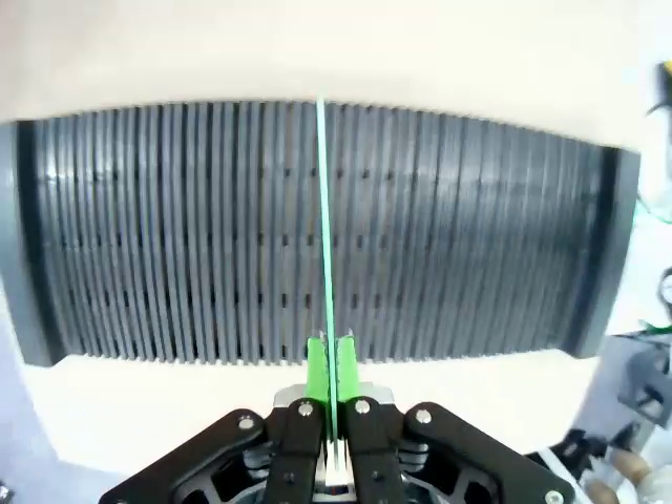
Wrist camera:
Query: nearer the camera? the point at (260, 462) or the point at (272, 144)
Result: point at (260, 462)
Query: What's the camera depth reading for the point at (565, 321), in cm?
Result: 27.7
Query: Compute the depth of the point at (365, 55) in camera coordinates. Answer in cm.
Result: 22.5
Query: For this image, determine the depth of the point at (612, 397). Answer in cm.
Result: 152.2
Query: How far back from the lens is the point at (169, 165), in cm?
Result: 20.7
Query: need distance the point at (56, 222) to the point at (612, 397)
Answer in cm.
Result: 224.1
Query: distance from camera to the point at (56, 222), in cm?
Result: 20.5
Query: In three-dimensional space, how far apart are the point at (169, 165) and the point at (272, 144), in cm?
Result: 6.3
